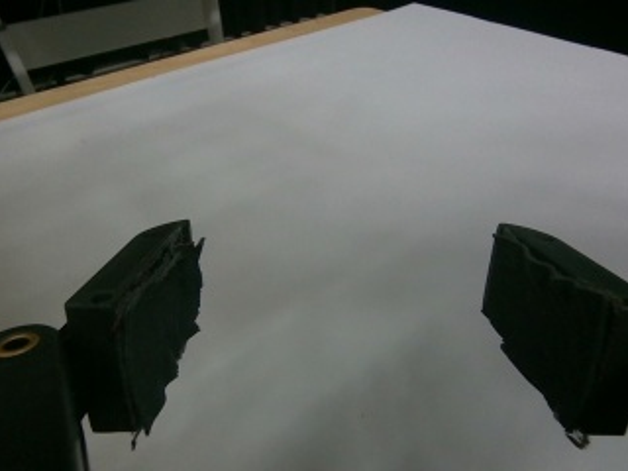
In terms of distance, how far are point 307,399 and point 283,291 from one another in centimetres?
6.0

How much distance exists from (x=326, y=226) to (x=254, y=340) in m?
0.088

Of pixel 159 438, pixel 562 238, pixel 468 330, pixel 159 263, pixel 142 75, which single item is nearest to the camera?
pixel 159 263

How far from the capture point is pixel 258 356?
0.634 feet

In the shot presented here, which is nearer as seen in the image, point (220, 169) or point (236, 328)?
point (236, 328)

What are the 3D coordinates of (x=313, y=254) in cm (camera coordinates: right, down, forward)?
(-0.1, 1.1, 24.1)

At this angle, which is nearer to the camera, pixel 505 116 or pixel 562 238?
pixel 562 238

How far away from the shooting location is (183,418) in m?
0.172

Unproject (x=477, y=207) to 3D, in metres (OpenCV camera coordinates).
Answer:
(0.103, -0.018, 0.271)

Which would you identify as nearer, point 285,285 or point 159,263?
point 159,263

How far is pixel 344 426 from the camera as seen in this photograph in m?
0.170

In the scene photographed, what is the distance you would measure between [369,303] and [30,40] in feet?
4.208

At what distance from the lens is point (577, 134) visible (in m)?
0.336

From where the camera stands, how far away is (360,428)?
169mm

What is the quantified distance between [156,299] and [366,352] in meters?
0.138

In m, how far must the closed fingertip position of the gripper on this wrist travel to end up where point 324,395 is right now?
0.089

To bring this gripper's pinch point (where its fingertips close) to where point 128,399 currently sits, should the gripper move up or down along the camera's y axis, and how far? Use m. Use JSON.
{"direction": "down", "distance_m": 0.018}

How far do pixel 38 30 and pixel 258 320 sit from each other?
4.098 feet

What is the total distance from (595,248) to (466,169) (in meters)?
0.095

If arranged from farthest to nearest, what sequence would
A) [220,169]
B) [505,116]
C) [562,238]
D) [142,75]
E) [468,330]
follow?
[142,75], [505,116], [220,169], [562,238], [468,330]

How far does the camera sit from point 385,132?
1.117ft

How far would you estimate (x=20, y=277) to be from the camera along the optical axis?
22.8 centimetres

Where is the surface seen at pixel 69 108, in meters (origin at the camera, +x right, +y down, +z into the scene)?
(-0.221, -0.114, 0.377)

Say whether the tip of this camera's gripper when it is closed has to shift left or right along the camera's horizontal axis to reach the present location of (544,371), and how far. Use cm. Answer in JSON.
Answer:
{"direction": "right", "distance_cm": 3.5}

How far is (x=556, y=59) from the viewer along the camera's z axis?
0.445 metres

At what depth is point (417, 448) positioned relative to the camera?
163mm

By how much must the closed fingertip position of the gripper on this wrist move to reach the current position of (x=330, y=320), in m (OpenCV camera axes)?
(0.001, 0.034, 0.094)
